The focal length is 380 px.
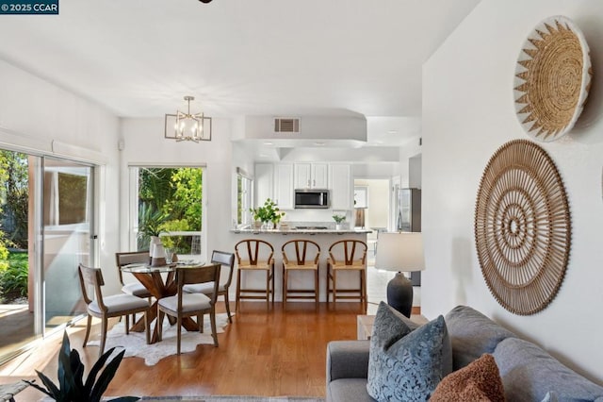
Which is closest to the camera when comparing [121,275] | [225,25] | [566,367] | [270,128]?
[566,367]

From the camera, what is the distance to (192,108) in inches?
194

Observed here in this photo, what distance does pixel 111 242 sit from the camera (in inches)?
211

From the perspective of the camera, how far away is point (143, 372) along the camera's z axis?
312 cm

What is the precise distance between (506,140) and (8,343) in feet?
14.3

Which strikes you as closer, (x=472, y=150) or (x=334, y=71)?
(x=472, y=150)

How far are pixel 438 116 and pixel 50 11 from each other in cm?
275

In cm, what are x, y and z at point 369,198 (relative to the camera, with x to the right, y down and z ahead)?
(197, -7, 1110)

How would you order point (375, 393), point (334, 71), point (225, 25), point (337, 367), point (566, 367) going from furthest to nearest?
1. point (334, 71)
2. point (225, 25)
3. point (337, 367)
4. point (375, 393)
5. point (566, 367)

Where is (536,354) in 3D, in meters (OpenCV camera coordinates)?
(0.90, 0.58, 1.47)

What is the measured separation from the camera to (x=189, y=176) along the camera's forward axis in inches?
224

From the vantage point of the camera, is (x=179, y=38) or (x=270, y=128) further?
(x=270, y=128)

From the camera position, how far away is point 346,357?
2.15 metres

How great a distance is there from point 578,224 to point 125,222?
18.0 ft

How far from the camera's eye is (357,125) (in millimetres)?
5371

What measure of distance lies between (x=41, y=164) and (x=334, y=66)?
3079 millimetres

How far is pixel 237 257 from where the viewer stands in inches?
205

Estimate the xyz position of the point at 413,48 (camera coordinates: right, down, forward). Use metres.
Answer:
(0.88, -1.20, 3.04)

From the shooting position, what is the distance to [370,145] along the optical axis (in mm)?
8078

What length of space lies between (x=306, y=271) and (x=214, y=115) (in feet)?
8.38

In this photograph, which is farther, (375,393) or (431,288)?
(431,288)

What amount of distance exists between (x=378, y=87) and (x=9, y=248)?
152 inches

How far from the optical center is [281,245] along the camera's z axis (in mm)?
5492
